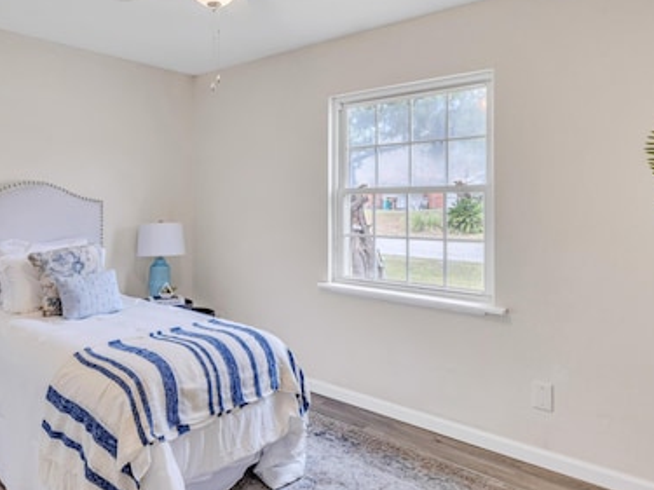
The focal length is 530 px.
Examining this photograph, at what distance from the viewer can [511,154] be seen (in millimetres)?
2897

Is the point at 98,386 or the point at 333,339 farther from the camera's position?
the point at 333,339

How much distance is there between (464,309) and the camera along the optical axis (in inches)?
119

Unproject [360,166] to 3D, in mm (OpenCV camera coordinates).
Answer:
(209, -535, 3569)

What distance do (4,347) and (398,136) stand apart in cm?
253

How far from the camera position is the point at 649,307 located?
259 cm

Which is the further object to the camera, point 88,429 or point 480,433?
point 480,433

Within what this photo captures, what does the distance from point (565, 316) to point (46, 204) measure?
3.14m

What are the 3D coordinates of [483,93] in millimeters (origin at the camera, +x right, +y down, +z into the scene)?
(863, -857, 3025)

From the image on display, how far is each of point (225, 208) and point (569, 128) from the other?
2.51 metres

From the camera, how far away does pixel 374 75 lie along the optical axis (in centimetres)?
333

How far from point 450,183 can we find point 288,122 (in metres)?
1.26

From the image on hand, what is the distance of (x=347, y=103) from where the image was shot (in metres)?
3.55

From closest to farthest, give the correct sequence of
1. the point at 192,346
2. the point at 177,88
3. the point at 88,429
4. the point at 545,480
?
1. the point at 88,429
2. the point at 192,346
3. the point at 545,480
4. the point at 177,88

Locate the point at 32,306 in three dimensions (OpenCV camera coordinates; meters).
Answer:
(-1.67, 0.35, 2.83)

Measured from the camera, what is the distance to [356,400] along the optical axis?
3536 mm

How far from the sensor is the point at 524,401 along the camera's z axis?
9.65ft

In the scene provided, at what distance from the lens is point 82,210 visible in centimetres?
354

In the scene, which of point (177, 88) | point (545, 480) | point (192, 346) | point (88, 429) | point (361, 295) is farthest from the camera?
point (177, 88)

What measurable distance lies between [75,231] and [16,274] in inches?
26.9

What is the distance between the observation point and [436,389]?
10.6 feet

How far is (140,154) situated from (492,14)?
266 centimetres

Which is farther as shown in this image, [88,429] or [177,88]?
[177,88]
